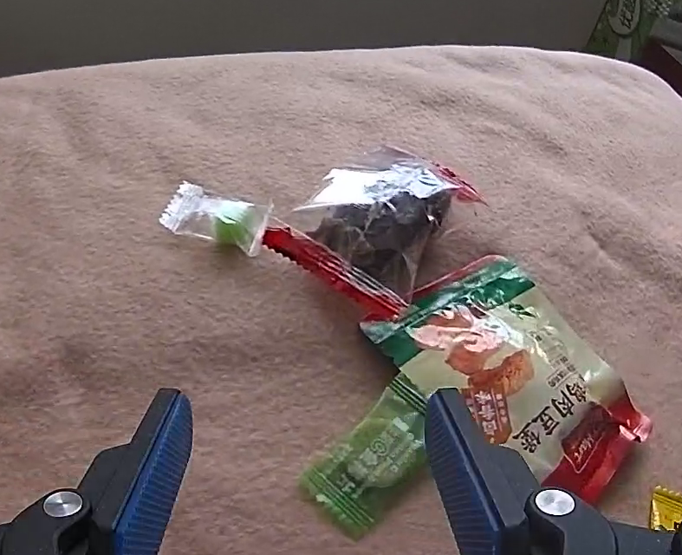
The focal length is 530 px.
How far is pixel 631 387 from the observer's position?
19.0cm

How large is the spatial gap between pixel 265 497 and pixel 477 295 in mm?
106

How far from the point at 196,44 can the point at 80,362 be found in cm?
61.4

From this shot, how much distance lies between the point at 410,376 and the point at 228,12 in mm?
620

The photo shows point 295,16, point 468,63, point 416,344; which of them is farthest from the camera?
point 295,16

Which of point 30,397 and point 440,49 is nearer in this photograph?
point 30,397

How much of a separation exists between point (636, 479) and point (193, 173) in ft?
0.686

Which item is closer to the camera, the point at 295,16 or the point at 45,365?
the point at 45,365

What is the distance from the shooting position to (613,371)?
0.596 feet

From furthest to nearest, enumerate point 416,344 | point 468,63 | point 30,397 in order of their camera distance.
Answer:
point 468,63 → point 416,344 → point 30,397

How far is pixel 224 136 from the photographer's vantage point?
0.741 ft

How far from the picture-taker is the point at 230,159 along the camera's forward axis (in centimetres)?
21.6

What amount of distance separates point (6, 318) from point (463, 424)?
0.468 ft

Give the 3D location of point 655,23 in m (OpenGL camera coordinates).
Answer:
(0.540, 0.420, -0.714)

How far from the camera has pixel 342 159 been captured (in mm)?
231

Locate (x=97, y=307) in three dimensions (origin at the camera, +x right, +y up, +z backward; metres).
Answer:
(-0.079, -0.010, -0.161)

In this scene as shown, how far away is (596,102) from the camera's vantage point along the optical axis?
33.2cm

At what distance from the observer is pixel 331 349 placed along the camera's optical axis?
0.173 metres

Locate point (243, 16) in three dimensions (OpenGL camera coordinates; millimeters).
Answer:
(-125, 345, -640)

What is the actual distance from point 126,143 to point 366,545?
181mm

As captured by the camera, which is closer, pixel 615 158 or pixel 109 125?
pixel 109 125

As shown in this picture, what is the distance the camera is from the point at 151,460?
0.296 feet

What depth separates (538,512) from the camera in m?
0.076
